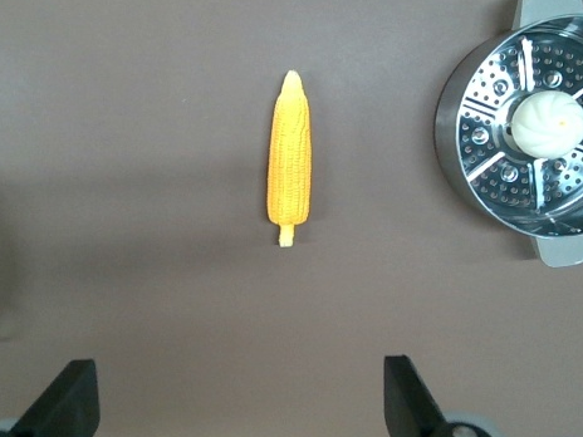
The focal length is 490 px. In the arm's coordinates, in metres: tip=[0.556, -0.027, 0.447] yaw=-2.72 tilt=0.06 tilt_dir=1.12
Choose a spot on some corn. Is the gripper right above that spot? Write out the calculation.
Corn: at (287, 195)
Spot straight below the gripper: (278, 184)
Error right in the picture ≈ 0.010 m
Error up in the picture ≈ -0.012 m
Picture right, in the arm's axes = (cos(yaw), sin(yaw)) = (cos(-2.72), sin(-2.72)) = (-0.912, -0.409)
Picture up, in the arm's axes = (-sin(yaw), cos(yaw)) = (0.409, -0.912)
Move = error right × picture right + error up × picture up = 0.010 × (-0.912, -0.409) + (-0.012) × (0.409, -0.912) = (-0.014, 0.007) m
New position = tip + move = (0.556, -0.027) + (-0.014, 0.007) = (0.542, -0.020) m
Length of the move = √((-0.014)² + 0.007²) = 0.016 m
Lined up (within 0.02 m)? 0.016 < 0.02, so yes
